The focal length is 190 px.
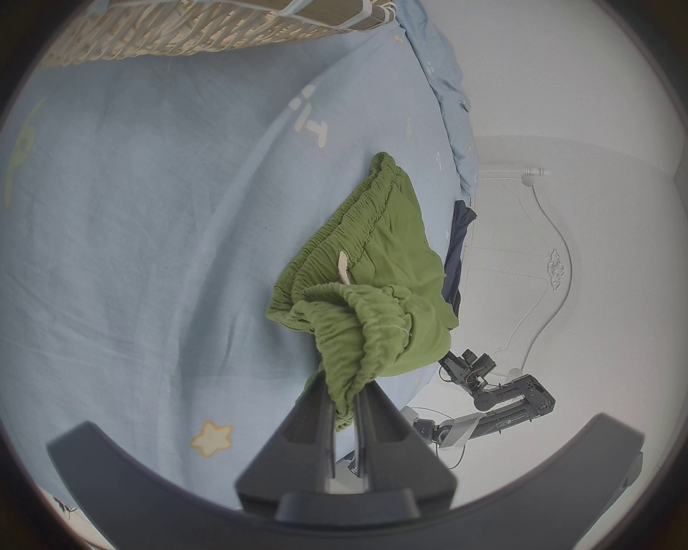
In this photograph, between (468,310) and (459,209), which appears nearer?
(459,209)

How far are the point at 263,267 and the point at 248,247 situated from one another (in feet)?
0.052

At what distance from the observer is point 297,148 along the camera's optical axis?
11.1cm

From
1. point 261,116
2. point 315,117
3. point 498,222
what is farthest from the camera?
point 498,222

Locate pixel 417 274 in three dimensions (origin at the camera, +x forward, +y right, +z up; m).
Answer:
(0.218, 0.091, 0.001)

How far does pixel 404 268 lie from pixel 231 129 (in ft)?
0.616

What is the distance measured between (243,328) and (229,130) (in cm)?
11.7

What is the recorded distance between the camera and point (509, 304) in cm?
76.6

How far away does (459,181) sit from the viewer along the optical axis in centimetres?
69.2

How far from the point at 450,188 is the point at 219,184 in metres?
0.658

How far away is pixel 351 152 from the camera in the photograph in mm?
153

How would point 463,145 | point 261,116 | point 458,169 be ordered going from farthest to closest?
point 458,169, point 463,145, point 261,116

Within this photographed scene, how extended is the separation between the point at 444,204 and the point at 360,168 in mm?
421

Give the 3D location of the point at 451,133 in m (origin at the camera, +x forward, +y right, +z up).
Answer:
(0.482, 0.366, 0.483)

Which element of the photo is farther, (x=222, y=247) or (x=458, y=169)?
(x=458, y=169)

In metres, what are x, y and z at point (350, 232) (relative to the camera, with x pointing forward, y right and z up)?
(0.146, 0.006, 0.035)

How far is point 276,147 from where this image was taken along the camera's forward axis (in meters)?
0.098

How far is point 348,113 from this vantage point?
14.1 cm

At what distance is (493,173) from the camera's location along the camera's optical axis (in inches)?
38.28

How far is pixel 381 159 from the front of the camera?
0.178 meters

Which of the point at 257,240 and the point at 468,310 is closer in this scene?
the point at 257,240

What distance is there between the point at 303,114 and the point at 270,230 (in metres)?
0.089

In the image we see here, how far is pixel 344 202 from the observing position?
15.4 centimetres
